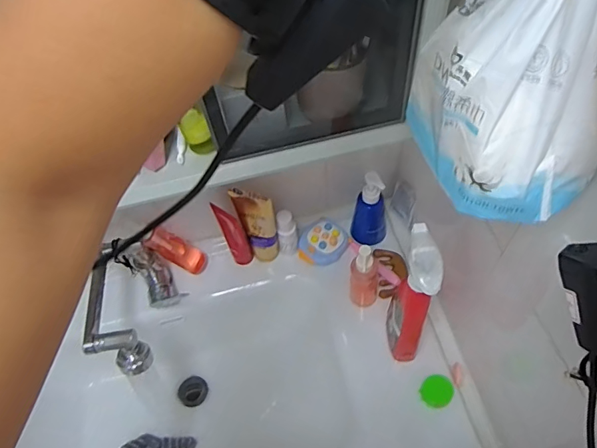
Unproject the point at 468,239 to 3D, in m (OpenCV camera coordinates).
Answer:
(0.292, 0.027, 0.772)

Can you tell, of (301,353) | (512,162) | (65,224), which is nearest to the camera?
(65,224)

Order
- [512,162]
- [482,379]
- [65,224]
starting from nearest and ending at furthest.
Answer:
[65,224] → [512,162] → [482,379]

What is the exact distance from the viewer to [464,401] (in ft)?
2.27

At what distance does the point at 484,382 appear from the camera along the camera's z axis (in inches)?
28.72

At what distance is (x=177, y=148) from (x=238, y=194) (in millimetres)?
162

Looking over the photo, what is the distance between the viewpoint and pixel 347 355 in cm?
79.1

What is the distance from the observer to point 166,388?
851 millimetres

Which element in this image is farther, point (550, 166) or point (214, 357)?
point (214, 357)

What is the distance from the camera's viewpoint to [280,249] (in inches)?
33.63

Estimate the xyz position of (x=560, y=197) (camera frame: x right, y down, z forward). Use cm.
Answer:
(20.4, -2.0, 35.0)

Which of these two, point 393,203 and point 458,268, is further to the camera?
point 393,203

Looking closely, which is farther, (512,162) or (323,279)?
(323,279)

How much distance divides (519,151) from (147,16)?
26.8cm

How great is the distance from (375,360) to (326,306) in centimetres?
13.1

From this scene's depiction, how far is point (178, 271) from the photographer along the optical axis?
2.795 feet

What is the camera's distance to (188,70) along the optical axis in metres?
0.18

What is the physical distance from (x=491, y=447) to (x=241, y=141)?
0.57 metres

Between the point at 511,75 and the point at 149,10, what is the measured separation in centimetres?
23.6

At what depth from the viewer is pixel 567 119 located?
0.32m

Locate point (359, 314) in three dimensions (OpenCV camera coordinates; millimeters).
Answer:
(109, 163, 804)

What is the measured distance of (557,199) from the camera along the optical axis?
1.152 feet

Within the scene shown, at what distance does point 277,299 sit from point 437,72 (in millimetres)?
585
